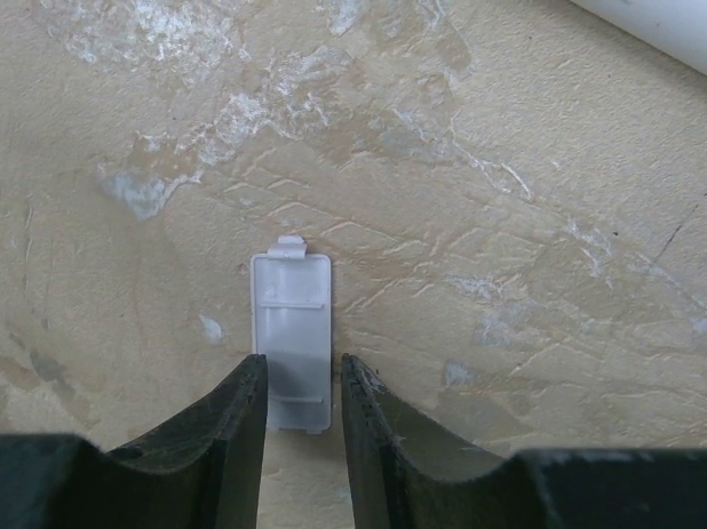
Query: How far do the fingertips need to slide left or right to match up with the small white cover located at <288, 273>?
Result: Left 4 mm
Query: What's the along-axis gap between the gripper tips and the small white cover?
Result: 20 mm
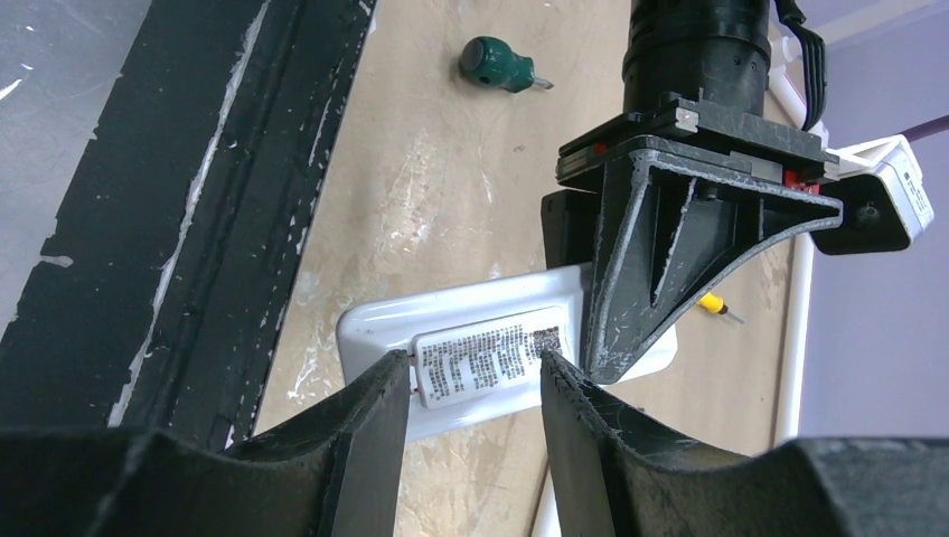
Query: How far do the fingertips need to slide left or right to match up with the green-handled screwdriver located at <492, 66>?
Result: Right 9 mm
Query: What's the along-axis gap between the gripper tips and the green-handled screwdriver located at <492, 66>?
Result: 267 mm
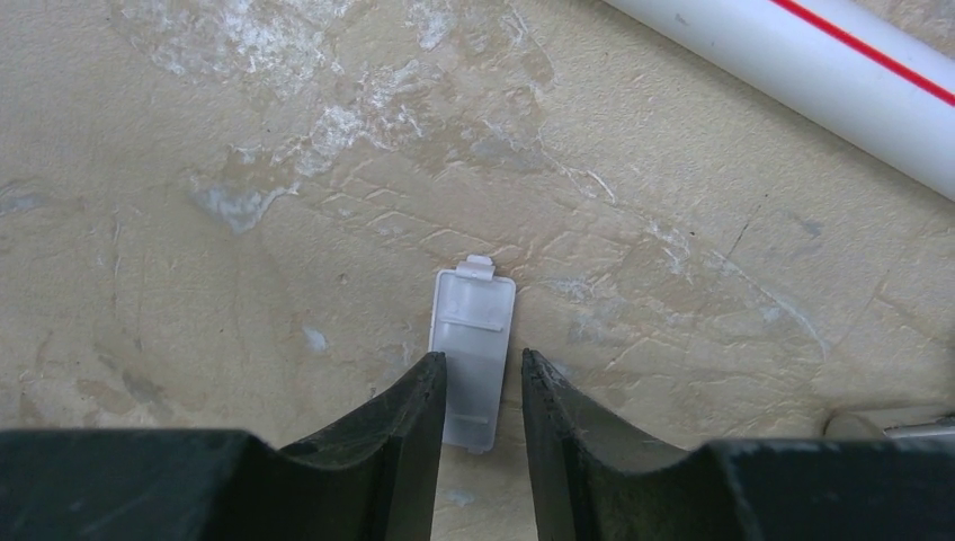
Query: What's the along-axis gap between the gripper tips and the small white cover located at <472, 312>?
Result: 11 mm
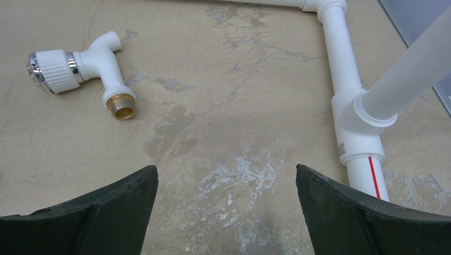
Query: What's the along-axis gap between the gripper tips and the white pipe located at <422, 67>?
Result: 33 mm
